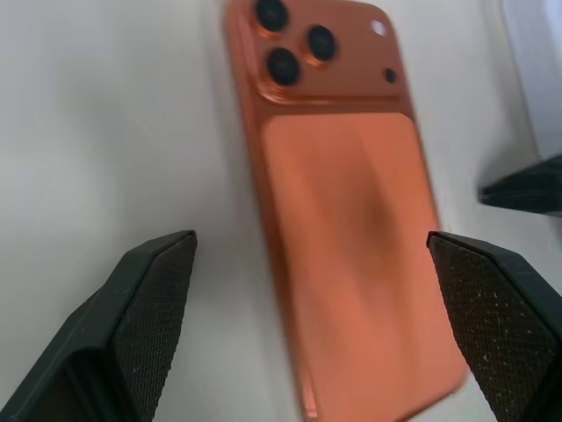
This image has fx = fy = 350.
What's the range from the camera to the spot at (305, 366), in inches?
Looks like 4.1 inches.
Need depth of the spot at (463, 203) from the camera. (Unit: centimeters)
Roughly 16.9 centimeters.
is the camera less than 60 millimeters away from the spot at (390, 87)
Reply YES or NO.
NO
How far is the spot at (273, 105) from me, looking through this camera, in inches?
Its depth is about 4.3 inches.
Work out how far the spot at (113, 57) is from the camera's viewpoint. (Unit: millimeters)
Its depth is about 97 millimeters.
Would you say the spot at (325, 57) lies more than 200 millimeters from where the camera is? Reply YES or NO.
NO
